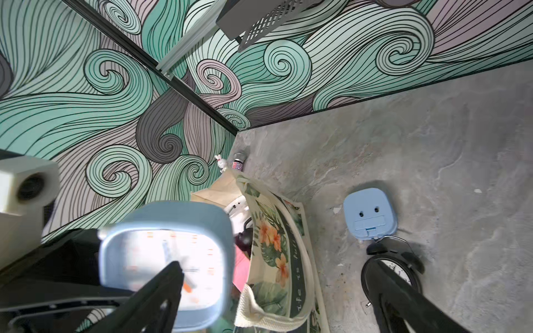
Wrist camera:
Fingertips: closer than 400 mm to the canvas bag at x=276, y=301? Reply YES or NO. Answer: YES
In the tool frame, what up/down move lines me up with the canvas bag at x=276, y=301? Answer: down by 176 mm
